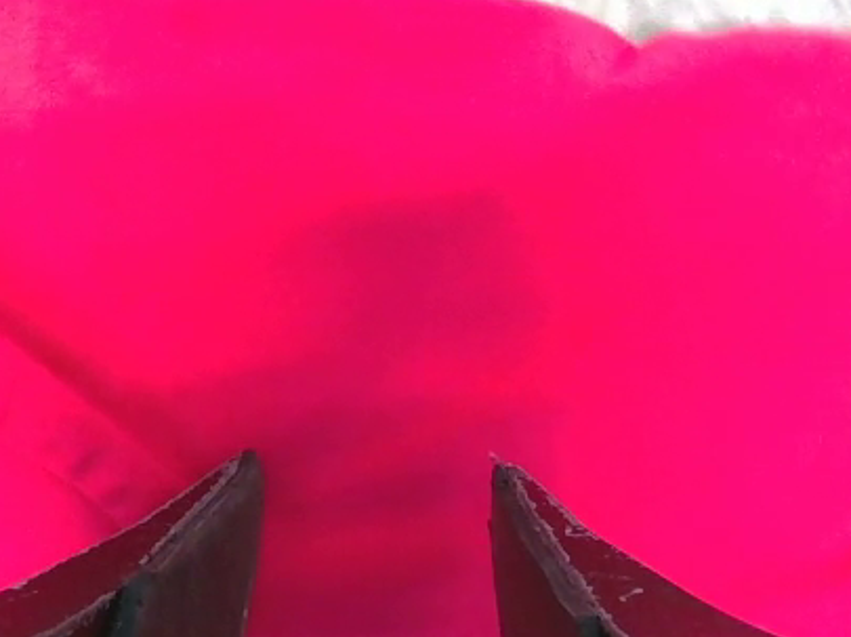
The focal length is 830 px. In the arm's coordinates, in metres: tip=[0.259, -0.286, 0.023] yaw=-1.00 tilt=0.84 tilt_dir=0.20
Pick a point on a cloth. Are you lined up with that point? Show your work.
Cloth: at (101, 217)
Going straight down, the gripper lands at: (361, 472)
Gap right in the picture: about -0.045 m
Gap up in the picture: about 0.044 m
Picture right, in the arm's axes = (cos(yaw), sin(yaw)) = (cos(-1.00), sin(-1.00)) = (0.540, -0.841)
Picture up, in the arm's axes = (-sin(yaw), cos(yaw)) = (0.841, 0.540)
Move = gap right * picture right + gap up * picture up = -0.045 * (0.540, -0.841) + 0.044 * (0.841, 0.540) = (0.013, 0.062) m
Goal = tip + move = (0.259, -0.286) + (0.013, 0.062) = (0.272, -0.224) m
Distance to move = sqrt(0.013^2 + 0.062^2) = 0.063 m
Lined up (within 0.02 m)? 0.063 >= 0.02, so no
